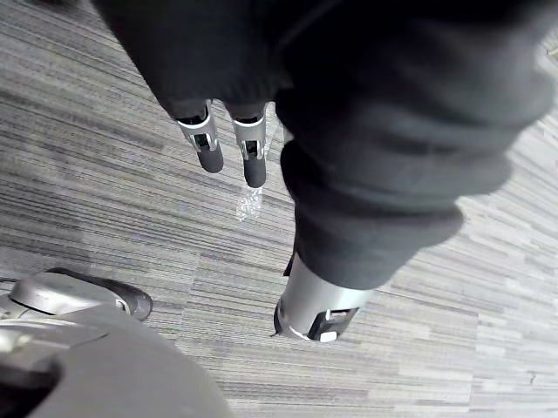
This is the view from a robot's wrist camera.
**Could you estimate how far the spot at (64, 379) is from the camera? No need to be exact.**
150 mm

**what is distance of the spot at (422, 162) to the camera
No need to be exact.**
70 mm

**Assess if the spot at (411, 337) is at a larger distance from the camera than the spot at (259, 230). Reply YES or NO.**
YES

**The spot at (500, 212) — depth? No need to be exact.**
947 mm

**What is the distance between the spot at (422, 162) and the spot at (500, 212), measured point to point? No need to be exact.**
1140 mm

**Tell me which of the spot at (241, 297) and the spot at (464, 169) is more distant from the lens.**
the spot at (241, 297)

